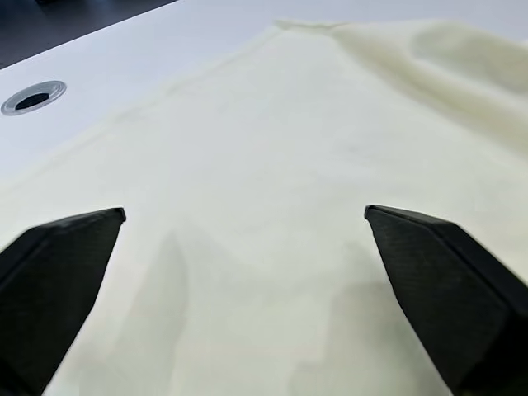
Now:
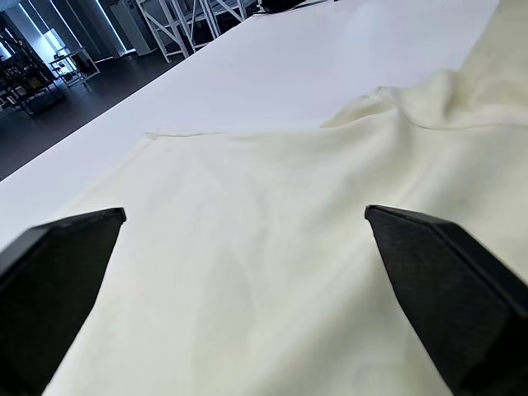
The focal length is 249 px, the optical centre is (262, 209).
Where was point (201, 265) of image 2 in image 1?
[365, 135]
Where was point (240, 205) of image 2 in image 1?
[392, 96]
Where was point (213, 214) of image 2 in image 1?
[364, 99]
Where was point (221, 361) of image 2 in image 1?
[414, 201]
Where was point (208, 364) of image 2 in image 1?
[400, 201]
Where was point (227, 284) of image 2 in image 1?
[398, 153]
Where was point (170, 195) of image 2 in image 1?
[305, 76]
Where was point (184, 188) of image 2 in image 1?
[320, 73]
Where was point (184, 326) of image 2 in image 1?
[363, 175]
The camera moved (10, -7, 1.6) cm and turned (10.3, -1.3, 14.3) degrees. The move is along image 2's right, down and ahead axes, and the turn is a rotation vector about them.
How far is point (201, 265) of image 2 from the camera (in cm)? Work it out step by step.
Match in image 1: (365, 135)
Lens distortion: small
Without the rotation = (365, 135) rotated by (-10.3, 1.3, -14.3) degrees = (352, 158)
Disparity in x = 352 - 201 = 151 px
Pixels from centre = 352 - 262 = 90 px
Depth = (focal length · move right - pixels from centre · move ahead) / disparity = (249 · 10 - 90 · 1.6) / 151 = (2490 - 144) / 151 = 2346 / 151 = 15.5 cm
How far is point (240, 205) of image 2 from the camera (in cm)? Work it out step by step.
Match in image 1: (392, 96)
Lens distortion: small
Without the rotation = (392, 96) rotated by (-10.3, 1.3, -14.3) degrees = (365, 118)
Disparity in x = 365 - 240 = 125 px
Pixels from centre = 365 - 262 = 103 px
Depth = (focal length · move right - pixels from centre · move ahead) / disparity = (249 · 10 - 103 · 1.6) / 125 = (2490 - 164.8) / 125 = 2325.2 / 125 = 18.6 cm
